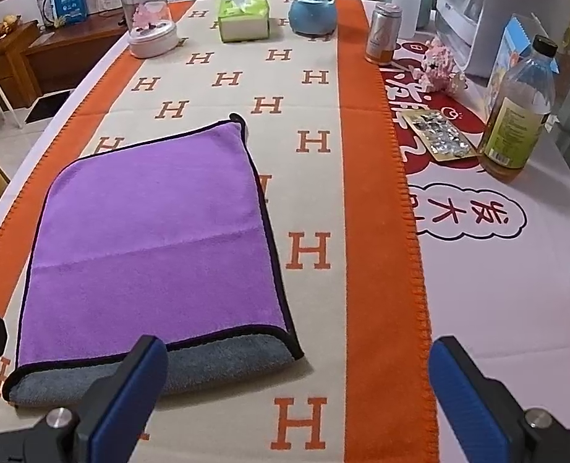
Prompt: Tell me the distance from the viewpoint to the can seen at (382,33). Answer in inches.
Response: About 23.1 in.

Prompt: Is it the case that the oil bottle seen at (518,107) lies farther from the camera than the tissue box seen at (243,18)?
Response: No.

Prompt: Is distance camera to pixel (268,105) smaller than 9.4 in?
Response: No.

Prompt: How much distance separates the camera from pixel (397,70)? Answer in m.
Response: About 0.626 m.

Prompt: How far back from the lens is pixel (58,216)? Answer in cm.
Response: About 42.0 cm.

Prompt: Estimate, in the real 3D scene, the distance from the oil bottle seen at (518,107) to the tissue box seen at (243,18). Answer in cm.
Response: About 53.1 cm.

